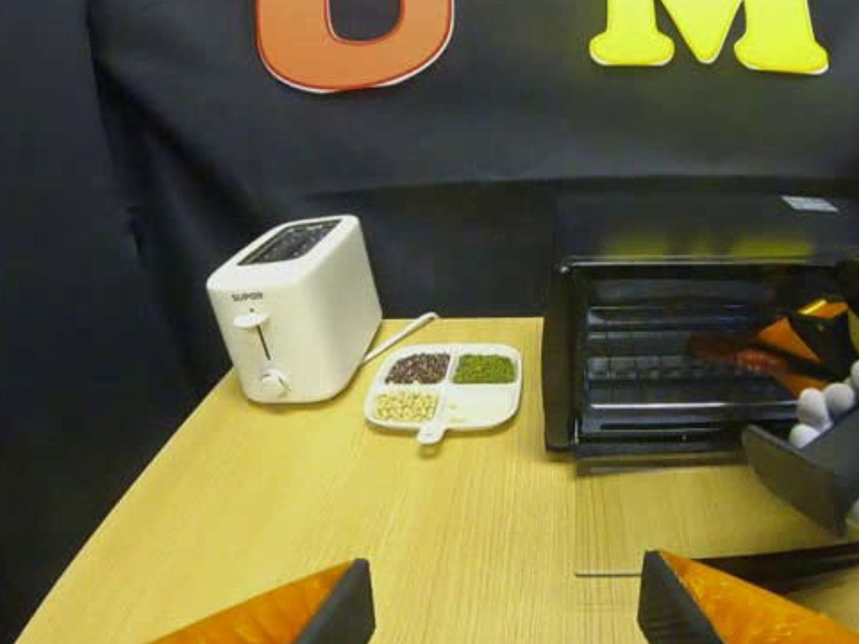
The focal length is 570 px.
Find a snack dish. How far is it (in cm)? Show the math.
Position in the image: (445, 388)
Edge pixels: (370, 391), (520, 395)
Apparent size = sqrt((520 - 370)**2 + (395 - 391)**2) = 150 px
Physical size ~ 15.1 cm
Depth = focal length * physical size / apparent size = 570 * 15.1 / 150 = 57.4 cm
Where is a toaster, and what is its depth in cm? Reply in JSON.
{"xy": [293, 305], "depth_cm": 50.7}
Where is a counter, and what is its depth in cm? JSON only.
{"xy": [483, 568], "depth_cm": 37.1}
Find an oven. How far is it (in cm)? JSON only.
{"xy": [708, 363], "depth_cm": 51.2}
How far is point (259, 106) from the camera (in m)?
0.653
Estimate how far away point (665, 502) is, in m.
0.420
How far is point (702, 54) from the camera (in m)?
0.638
